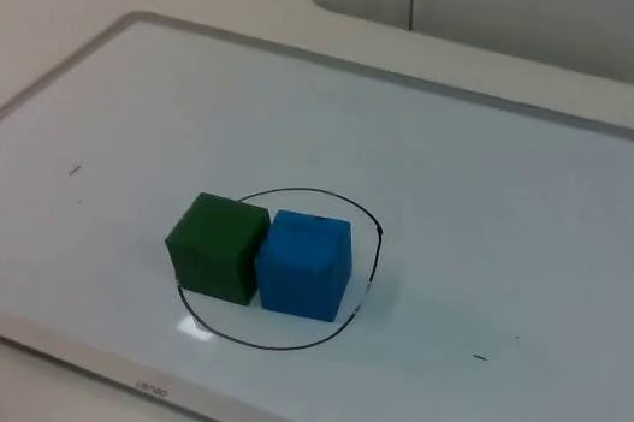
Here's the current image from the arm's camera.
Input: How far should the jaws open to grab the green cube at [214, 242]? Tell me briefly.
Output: The width across the green cube at [214, 242] works out to 0.056 m.
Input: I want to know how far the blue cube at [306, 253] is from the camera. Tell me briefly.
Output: Relative to the camera, the blue cube at [306, 253] sits at a depth of 0.461 m.
